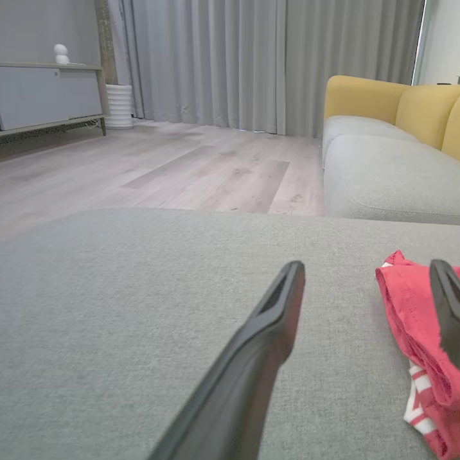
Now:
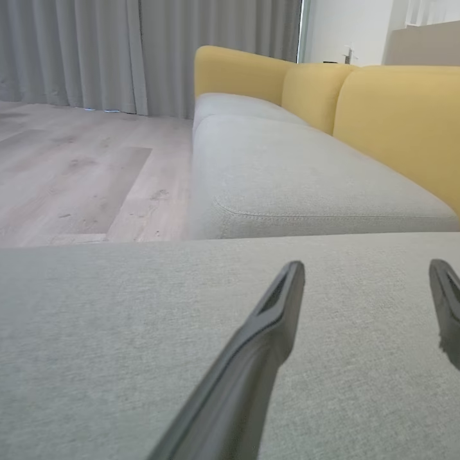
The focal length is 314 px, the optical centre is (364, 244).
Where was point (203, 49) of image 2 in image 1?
[334, 79]
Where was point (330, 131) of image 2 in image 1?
[439, 146]
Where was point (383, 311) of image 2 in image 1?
out of view
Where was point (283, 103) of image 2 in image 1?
[397, 122]
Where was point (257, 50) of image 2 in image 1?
[377, 76]
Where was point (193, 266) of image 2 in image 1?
[354, 228]
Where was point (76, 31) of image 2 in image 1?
[238, 69]
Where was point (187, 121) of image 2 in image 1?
[316, 139]
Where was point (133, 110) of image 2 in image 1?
[274, 131]
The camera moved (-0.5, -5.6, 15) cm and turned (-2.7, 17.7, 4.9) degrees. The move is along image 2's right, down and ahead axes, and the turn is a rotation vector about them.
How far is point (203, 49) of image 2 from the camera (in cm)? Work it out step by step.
In image 1: (334, 79)
Lens distortion: too large to triangulate
Depth ~ 226.9 cm
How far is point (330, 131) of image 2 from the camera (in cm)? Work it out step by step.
In image 1: (439, 146)
Lens distortion: small
Without the rotation = (439, 146) rotated by (2.7, -17.7, -4.9) degrees = (332, 130)
Parallax in x = 332 - 330 = 2 px, too small to triangulate
Depth ~ 161.2 cm
